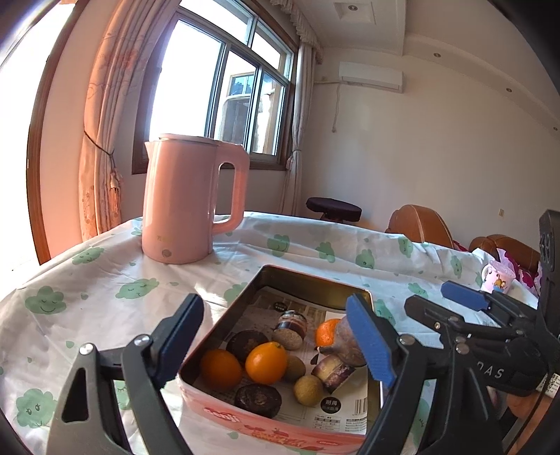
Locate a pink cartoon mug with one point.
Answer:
(498, 278)

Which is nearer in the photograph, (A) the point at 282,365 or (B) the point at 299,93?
(A) the point at 282,365

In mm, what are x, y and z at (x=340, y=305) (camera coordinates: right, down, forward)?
(91, 89, 273)

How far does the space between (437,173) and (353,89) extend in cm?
142.8

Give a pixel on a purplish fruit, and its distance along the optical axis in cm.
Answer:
[345,337], 15.1 cm

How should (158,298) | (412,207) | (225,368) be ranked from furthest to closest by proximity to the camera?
(412,207) → (158,298) → (225,368)

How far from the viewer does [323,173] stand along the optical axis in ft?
8.168

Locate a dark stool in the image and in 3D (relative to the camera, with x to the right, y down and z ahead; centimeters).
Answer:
[334, 208], at (59.0, -30.8, 202.9)

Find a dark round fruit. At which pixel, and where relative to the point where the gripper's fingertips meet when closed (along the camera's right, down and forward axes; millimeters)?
(258,400), offset (-11, 84, -6)

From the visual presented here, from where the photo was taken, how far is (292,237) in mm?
441

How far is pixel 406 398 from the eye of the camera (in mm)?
42

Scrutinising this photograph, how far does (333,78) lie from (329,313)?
2.856 metres

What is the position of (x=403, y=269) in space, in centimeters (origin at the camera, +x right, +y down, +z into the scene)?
(28.8, 6.7, 40.8)

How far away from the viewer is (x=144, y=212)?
0.317 meters

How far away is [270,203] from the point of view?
2.252 meters

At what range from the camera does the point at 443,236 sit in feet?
3.603

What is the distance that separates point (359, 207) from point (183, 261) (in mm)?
2167

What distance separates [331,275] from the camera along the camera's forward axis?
0.358m

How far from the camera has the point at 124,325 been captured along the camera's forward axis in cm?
18.6

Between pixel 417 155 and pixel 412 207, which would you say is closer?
pixel 412 207

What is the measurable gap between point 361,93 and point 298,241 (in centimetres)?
258.7

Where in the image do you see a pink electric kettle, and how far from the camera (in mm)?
(182, 199), 315 mm

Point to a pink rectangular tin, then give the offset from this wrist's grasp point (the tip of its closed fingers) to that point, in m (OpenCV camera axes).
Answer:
[224, 416], offset (-0.034, 0.087, -0.024)
